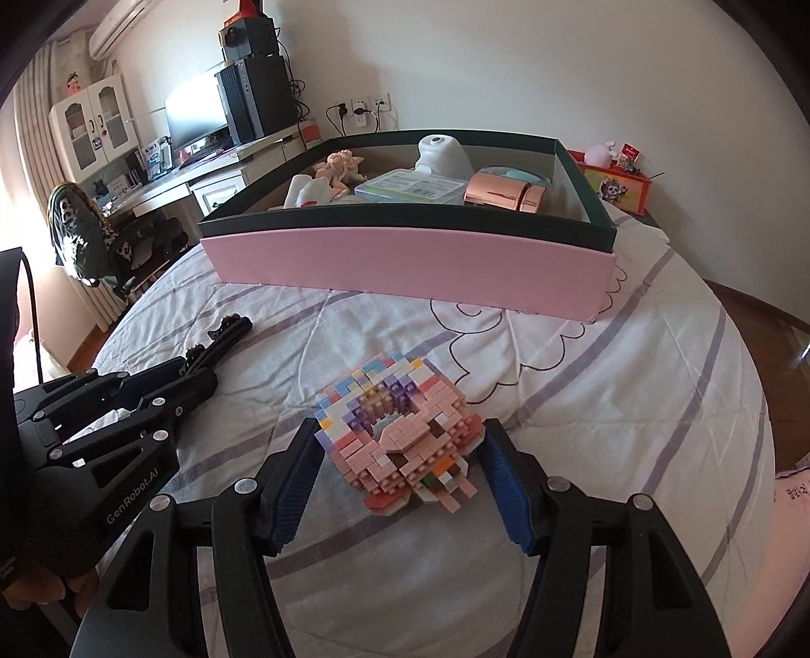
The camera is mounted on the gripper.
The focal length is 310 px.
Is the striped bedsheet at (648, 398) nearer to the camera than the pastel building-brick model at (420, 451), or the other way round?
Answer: That would be the pastel building-brick model.
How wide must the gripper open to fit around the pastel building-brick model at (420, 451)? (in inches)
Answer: Roughly 1.9 inches.
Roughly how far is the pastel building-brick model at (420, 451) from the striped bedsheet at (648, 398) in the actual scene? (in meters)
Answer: ~0.117 meters
